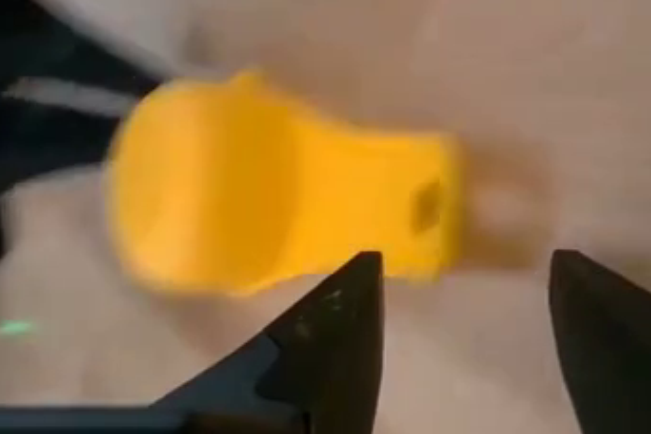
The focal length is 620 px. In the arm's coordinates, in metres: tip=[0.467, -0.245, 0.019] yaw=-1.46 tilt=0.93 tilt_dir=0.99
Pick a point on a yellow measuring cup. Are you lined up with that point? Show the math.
Yellow measuring cup: at (259, 191)
Spot straight below the gripper: (521, 289)
Offset right in the image ≈ -0.064 m
Offset up in the image ≈ 0.025 m
Image right, in the arm's axes = (cos(yaw), sin(yaw)) = (cos(-1.46), sin(-1.46)) = (0.111, -0.994)
Image up, in the arm's axes = (-sin(yaw), cos(yaw)) = (0.994, 0.111)
Move = offset right · image right + offset up · image up = -0.064 · (0.111, -0.994) + 0.025 · (0.994, 0.111) = (0.018, 0.066) m
Target = tip + move = (0.467, -0.245) + (0.018, 0.066) = (0.485, -0.179) m
Length of the move = √(0.018² + 0.066²) = 0.068 m
Lined up (within 0.02 m)? 0.068 ≥ 0.02, so no
